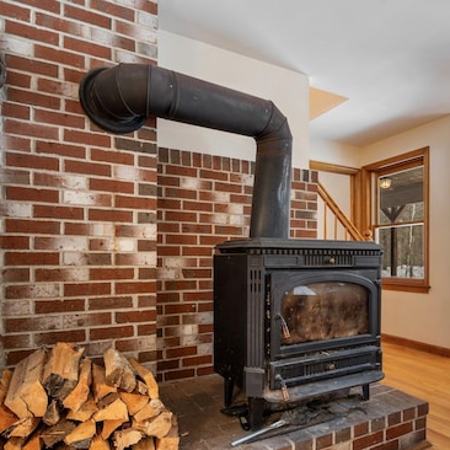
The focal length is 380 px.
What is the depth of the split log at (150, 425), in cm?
128.4
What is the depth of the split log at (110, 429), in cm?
124.2
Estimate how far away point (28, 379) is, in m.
1.126
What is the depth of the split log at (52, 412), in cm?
116.5
